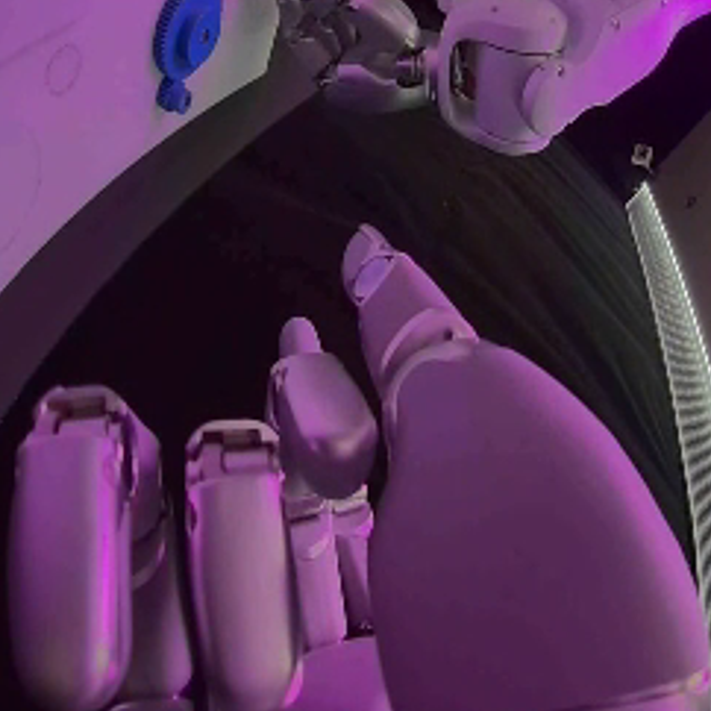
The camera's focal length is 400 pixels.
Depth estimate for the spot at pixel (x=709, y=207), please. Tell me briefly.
Roughly 1.72 metres.
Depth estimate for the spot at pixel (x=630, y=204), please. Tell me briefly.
Roughly 2.49 metres.
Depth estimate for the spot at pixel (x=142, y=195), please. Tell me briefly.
Roughly 0.33 metres.
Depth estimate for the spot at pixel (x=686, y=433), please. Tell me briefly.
Roughly 1.33 metres.
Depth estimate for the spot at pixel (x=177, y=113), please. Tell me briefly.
Roughly 0.27 metres.
